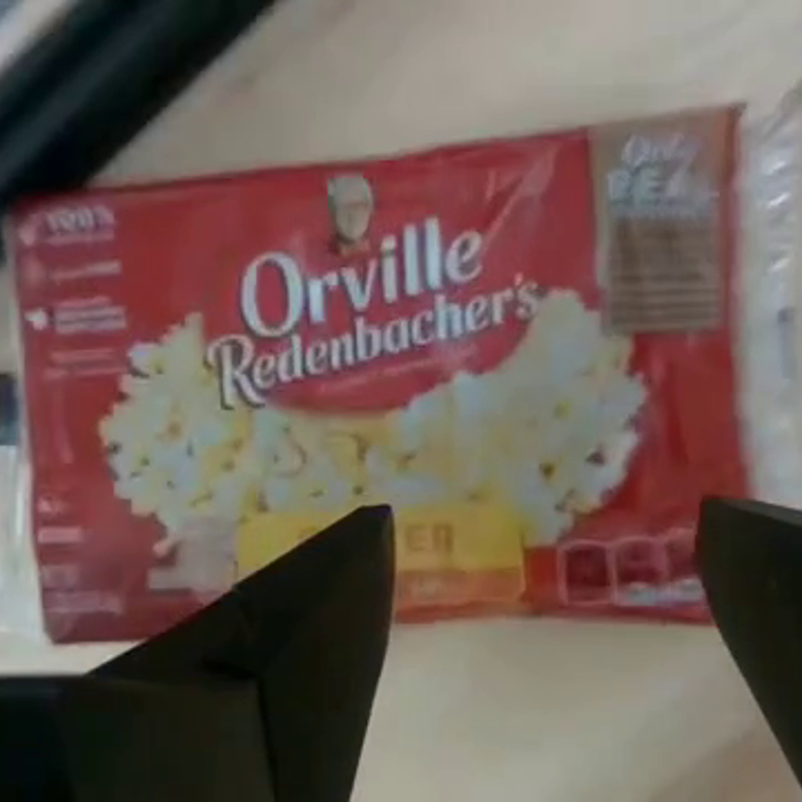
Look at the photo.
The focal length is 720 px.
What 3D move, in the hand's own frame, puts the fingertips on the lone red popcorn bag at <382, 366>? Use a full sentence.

Relative to the gripper's fingertips, the lone red popcorn bag at <382, 366> is positioned 1.3 in left, 0.2 in up and 2.8 in forward.

